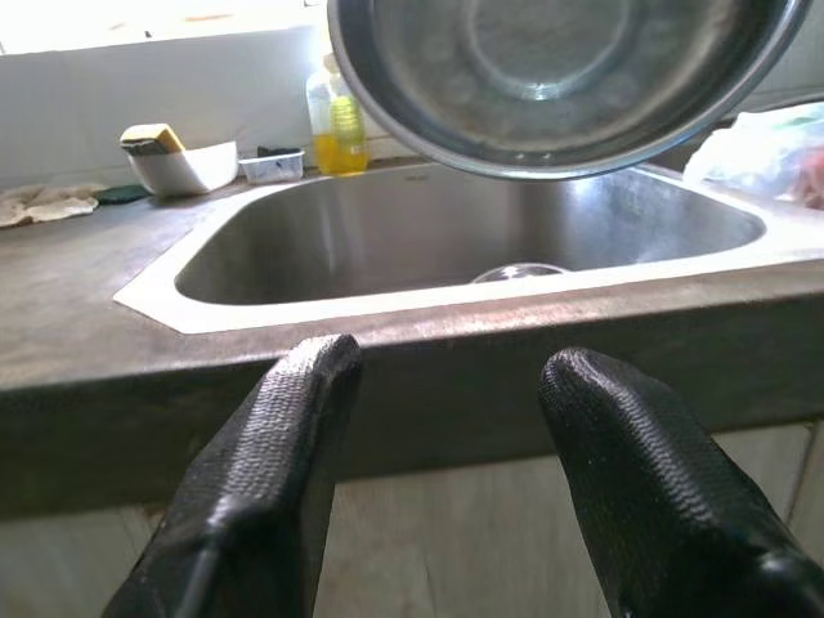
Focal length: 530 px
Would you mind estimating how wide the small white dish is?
About 5.2 cm.
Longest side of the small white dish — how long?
About 12.0 cm.
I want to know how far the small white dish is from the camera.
About 63.2 cm.
